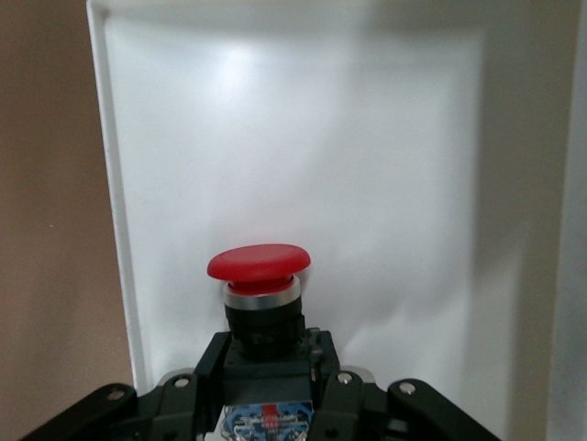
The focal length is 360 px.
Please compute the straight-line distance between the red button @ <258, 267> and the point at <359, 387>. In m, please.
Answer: around 0.055 metres
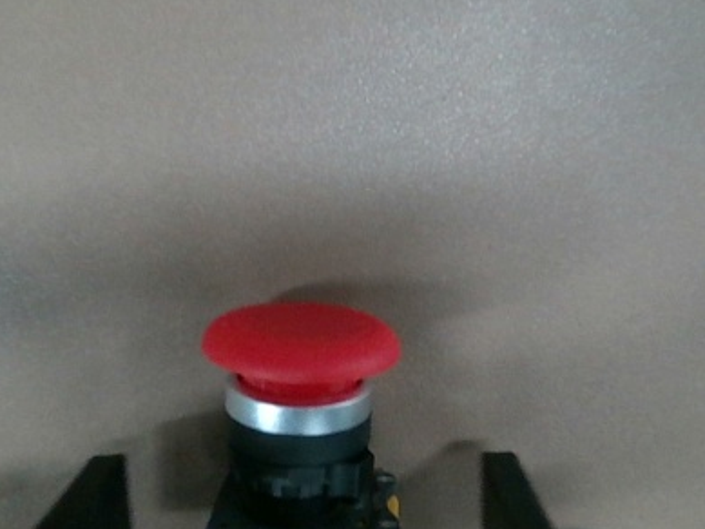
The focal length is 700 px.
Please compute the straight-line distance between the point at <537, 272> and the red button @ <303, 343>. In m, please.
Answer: around 0.056 metres
